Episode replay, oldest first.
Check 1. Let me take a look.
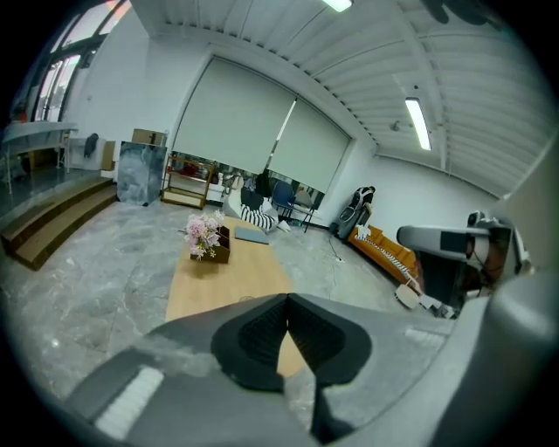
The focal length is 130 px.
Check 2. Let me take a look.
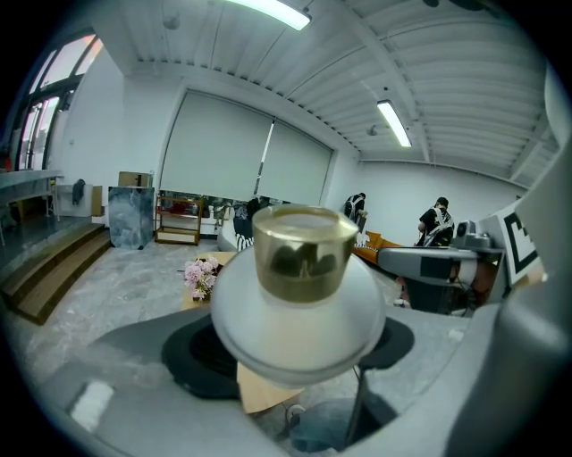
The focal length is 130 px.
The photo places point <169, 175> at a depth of 5.4ft.
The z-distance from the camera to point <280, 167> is 8.3ft.
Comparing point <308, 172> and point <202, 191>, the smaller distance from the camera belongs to point <202, 191>.
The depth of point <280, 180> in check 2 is 8.7ft.
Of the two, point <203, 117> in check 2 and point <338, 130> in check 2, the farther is point <338, 130> in check 2.
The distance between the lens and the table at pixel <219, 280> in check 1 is 1.5ft.
